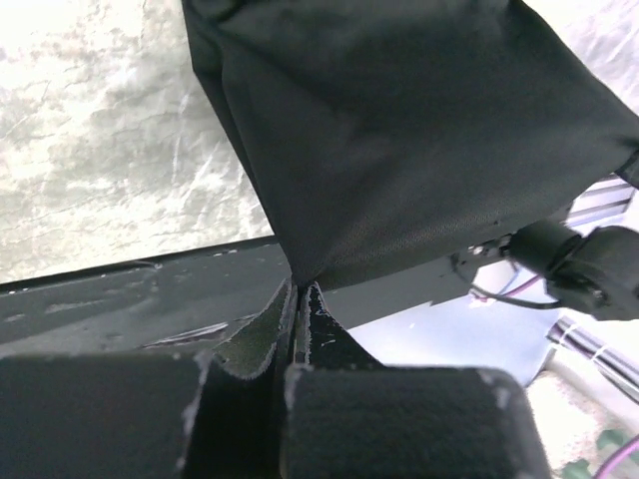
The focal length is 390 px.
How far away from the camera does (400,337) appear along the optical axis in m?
0.459

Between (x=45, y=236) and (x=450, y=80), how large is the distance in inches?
9.91

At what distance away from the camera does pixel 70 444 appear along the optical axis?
0.029m

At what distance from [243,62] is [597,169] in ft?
0.672

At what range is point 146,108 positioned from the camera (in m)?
0.214

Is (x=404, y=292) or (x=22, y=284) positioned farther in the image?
(x=404, y=292)

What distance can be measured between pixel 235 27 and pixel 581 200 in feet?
1.697

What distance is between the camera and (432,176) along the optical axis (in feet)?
0.630

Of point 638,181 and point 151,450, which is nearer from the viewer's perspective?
point 151,450

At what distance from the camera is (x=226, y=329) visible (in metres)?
0.312

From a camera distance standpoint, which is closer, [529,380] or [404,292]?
[404,292]

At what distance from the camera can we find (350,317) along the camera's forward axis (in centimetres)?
39.0

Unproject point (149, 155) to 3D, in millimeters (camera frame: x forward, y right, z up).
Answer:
(227, -98, 51)

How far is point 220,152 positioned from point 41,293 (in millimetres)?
137

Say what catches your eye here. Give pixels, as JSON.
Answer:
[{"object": "cloth", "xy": [399, 130]}]

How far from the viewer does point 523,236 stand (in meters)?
0.433

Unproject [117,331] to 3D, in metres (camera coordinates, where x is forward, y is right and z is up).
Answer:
(0.267, -0.138, -0.062)

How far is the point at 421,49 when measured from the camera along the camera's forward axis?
243mm
